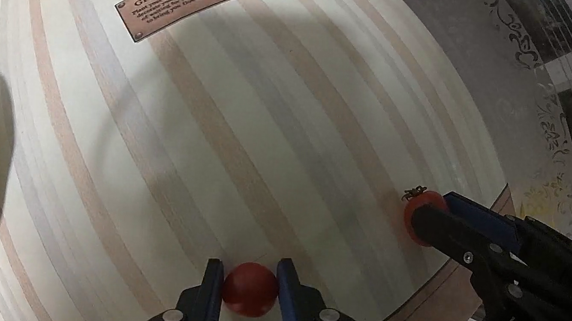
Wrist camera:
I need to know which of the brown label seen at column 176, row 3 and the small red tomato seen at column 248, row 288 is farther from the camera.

Looks like the brown label.

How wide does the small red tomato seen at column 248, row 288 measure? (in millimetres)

That'd be about 25 millimetres.

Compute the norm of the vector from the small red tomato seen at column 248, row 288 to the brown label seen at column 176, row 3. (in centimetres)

It comes to 17.4 centimetres.

